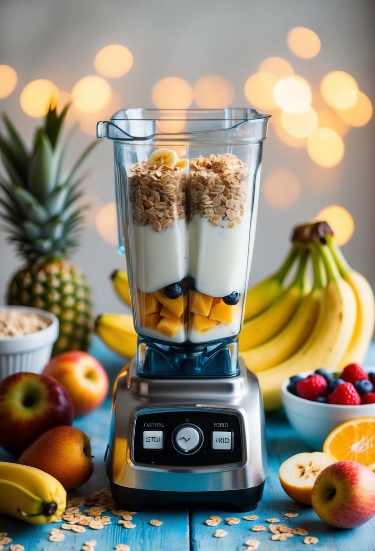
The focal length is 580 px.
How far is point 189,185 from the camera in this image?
2.35ft

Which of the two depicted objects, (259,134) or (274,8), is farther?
(274,8)

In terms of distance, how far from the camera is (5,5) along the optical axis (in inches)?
69.8

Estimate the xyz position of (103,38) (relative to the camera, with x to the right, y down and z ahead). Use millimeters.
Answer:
(-259, -732, 1793)

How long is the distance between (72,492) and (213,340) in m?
0.29

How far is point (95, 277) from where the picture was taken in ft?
6.61

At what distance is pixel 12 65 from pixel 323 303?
4.24 ft

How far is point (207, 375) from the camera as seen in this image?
0.78 meters

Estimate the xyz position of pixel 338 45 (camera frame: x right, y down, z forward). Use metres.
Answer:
(0.47, -0.71, 1.79)

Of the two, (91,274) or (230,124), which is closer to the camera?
(230,124)

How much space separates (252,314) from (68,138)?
574 millimetres

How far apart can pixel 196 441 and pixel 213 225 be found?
275 mm

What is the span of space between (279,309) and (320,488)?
0.52 meters

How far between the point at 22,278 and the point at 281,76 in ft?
3.42

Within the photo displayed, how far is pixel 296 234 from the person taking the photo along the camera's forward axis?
3.95 feet

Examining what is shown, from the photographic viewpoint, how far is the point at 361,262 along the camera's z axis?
1.98 meters

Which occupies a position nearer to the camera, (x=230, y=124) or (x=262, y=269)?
(x=230, y=124)

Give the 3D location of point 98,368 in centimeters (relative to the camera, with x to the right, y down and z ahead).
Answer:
(-17, 18, 112)

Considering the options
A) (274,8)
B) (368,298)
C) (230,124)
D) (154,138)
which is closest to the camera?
(154,138)

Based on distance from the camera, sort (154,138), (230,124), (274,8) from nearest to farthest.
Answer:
(154,138), (230,124), (274,8)

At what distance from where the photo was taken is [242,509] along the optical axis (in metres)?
0.76

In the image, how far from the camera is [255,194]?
0.78 m

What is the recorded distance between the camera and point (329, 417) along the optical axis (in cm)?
87
